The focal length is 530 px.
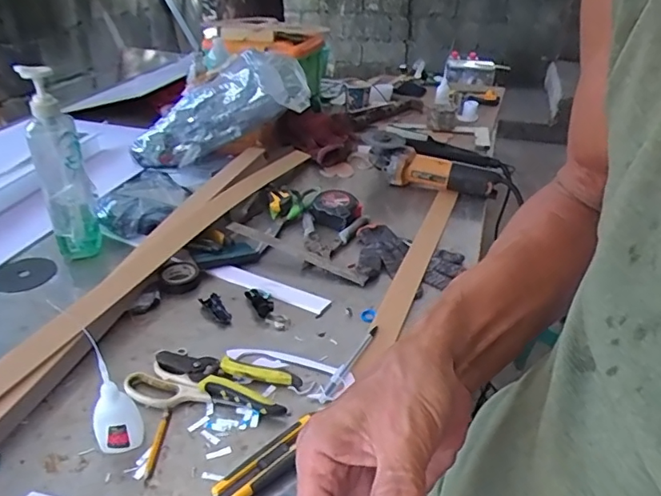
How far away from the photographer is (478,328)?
316mm

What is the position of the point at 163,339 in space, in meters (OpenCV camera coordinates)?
(-0.215, 0.118, 0.679)

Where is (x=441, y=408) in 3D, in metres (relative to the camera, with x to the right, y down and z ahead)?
(0.053, 0.077, 0.252)

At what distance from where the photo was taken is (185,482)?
1.663 ft

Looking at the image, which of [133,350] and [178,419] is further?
[133,350]

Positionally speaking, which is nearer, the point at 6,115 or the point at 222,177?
the point at 222,177

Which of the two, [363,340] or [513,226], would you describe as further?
[363,340]

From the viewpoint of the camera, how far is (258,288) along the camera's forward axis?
769mm

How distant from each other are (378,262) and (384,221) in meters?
0.153

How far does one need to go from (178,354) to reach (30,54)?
1933mm

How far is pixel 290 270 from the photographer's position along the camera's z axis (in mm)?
818

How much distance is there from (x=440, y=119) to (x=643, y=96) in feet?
3.723

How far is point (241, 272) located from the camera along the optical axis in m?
0.795

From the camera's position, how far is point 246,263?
2.693 feet

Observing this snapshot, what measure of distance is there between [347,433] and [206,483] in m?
0.311

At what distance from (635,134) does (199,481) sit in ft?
1.535

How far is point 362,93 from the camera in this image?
4.646ft

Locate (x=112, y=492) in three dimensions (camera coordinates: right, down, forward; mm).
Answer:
(-205, 230, 495)

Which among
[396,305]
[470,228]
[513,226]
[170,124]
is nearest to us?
[513,226]

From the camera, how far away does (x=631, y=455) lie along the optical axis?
9.04 inches

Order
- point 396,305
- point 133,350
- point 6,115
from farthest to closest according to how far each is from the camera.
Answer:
point 6,115 → point 396,305 → point 133,350

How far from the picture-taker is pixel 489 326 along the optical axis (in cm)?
32.1

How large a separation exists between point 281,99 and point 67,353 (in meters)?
0.683
